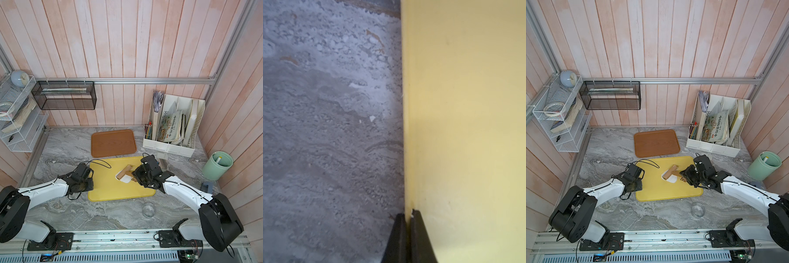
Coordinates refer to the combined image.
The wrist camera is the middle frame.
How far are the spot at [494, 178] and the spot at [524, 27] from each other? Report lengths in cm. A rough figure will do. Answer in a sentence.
The vector from the spot at [494, 178] to the spot at [524, 27] has a length of 9 cm.
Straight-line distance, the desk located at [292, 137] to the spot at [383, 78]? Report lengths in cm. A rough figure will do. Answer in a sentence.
The desk located at [292, 137] and the spot at [383, 78] are 6 cm apart.
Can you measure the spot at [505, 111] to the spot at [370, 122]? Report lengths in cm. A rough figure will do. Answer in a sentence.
The spot at [370, 122] lies at a distance from the spot at [505, 111] of about 9 cm.
